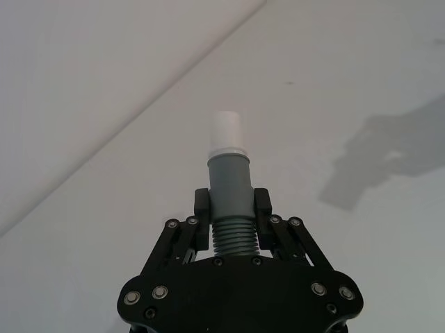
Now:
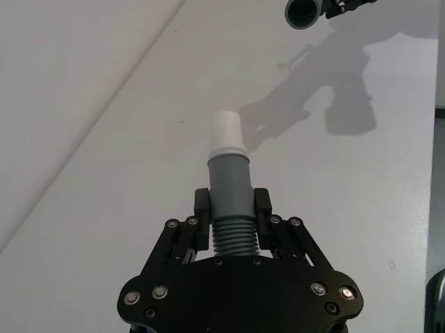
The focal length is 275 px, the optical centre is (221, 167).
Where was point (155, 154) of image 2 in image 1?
[258, 110]
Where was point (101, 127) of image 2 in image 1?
[208, 68]
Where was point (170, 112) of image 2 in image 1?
[285, 68]
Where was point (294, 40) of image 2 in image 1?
out of view
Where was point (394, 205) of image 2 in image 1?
out of view
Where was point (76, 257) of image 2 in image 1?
[155, 191]
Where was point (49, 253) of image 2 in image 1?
[132, 179]
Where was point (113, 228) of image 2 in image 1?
[197, 175]
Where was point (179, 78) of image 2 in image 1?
[305, 33]
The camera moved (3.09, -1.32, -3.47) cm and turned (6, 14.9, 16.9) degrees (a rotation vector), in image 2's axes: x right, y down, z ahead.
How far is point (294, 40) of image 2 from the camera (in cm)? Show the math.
Match in image 1: out of view, so can't triangulate
Estimated depth ≈ 46.0 cm
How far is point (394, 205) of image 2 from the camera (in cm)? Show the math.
Match in image 1: out of view, so can't triangulate
Estimated depth ≈ 27.6 cm
